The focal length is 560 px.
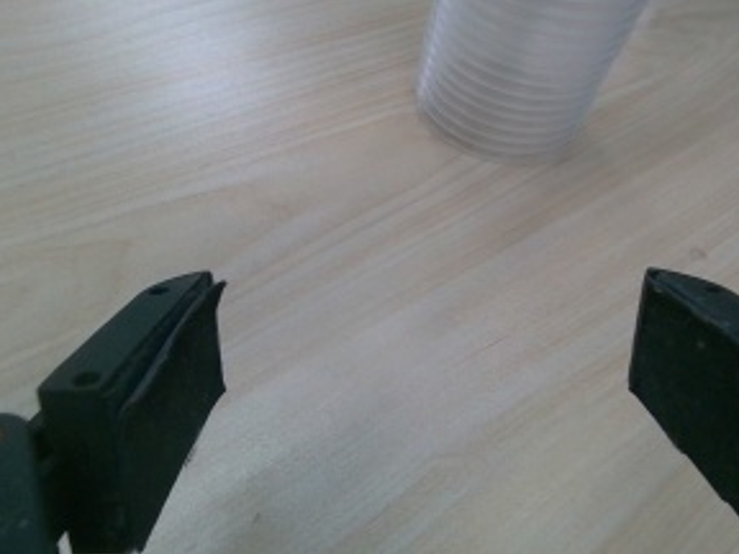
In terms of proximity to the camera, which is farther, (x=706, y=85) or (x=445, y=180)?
(x=706, y=85)

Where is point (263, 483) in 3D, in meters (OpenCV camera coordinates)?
(-0.026, 0.051, 0.139)

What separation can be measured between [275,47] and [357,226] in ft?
0.341

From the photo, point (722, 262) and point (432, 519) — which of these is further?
point (722, 262)

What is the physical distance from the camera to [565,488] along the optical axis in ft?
0.483

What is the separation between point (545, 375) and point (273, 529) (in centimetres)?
8.7

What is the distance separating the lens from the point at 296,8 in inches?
10.19

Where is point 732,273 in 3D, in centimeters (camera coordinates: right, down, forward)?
(13.1, -0.1, 19.8)

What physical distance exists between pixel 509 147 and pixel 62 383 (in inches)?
7.11

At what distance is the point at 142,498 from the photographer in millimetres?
71

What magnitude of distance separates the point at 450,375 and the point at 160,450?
0.101 m

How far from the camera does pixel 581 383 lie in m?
0.166

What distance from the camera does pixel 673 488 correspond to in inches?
5.93

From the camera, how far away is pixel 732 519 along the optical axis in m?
0.148

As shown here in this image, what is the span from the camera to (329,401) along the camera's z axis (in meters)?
0.153

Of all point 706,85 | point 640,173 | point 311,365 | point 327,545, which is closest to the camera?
point 327,545

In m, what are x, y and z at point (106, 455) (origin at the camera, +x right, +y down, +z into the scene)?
(-0.031, 0.021, 0.065)

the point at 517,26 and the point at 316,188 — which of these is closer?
the point at 517,26

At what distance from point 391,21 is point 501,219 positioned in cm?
12.5

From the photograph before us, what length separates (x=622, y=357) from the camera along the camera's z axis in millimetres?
172

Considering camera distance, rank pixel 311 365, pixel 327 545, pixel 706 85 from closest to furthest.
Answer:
pixel 327 545
pixel 311 365
pixel 706 85

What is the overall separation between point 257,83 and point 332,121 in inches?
1.43

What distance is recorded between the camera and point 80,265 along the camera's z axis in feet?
0.548
